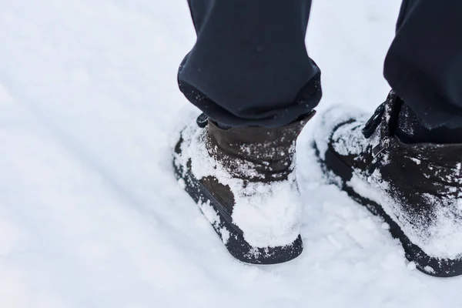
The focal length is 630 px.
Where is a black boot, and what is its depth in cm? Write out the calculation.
Position in the image: (244, 185)
Edges: (202, 115), (289, 259)
Span in the image = √((289 - 202)² + (259 - 115)²) = 168 px
True span ≈ 21.8 cm
Distance from the camera = focal length · true span / span in the image = 630 · 21.8 / 168 = 81.8 cm
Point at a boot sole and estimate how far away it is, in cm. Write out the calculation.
Position in the image: (232, 229)
Edges: (173, 168), (282, 262)
Span in the image = √((282 - 173)² + (262 - 168)²) = 144 px
True span ≈ 19.1 cm
Distance from the camera = focal length · true span / span in the image = 630 · 19.1 / 144 = 83.6 cm
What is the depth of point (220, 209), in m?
0.860
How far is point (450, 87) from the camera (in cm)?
74.0
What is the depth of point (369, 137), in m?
0.916
